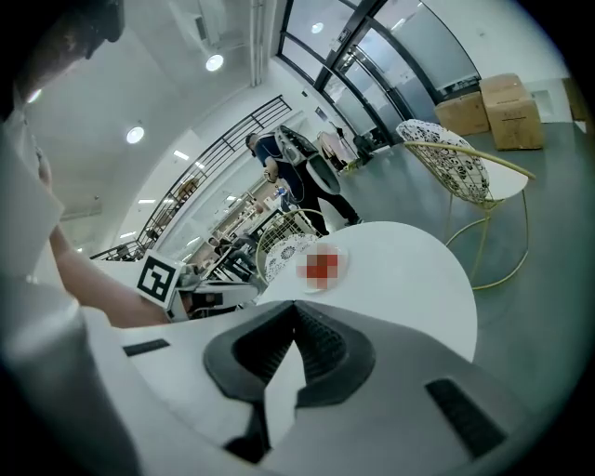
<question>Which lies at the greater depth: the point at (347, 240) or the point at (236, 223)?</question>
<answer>The point at (236, 223).</answer>
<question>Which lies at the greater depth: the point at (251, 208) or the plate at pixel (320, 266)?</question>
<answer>The point at (251, 208).</answer>
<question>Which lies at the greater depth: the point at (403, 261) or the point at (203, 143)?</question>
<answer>The point at (203, 143).</answer>
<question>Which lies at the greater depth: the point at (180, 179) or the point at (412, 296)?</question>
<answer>The point at (180, 179).</answer>
